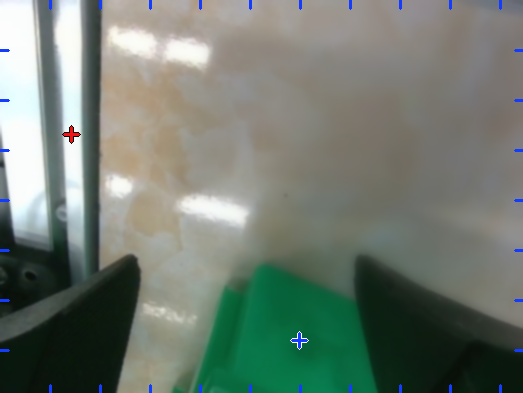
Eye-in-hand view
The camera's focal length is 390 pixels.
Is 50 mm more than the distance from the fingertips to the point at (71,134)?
No

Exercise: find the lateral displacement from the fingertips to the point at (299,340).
Just about 21 mm right.

